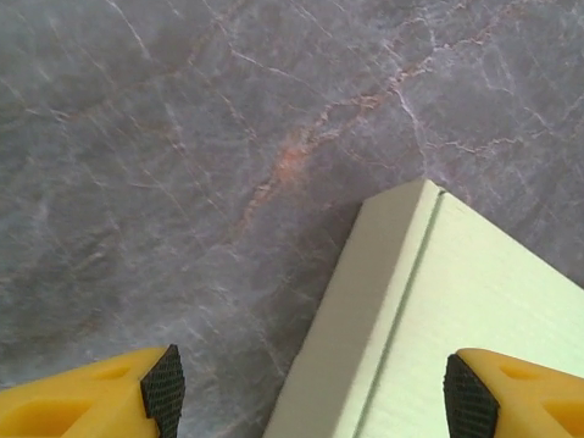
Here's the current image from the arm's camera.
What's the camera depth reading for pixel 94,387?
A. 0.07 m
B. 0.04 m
A
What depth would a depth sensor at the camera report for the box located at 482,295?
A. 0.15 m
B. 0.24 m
A
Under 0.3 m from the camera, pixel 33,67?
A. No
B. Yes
B
